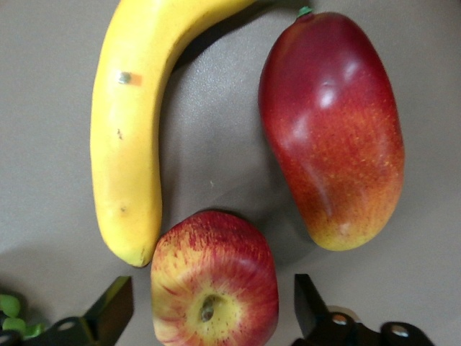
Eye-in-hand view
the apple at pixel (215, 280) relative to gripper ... right 0.003 meters, then up 0.017 meters, then back 0.034 meters
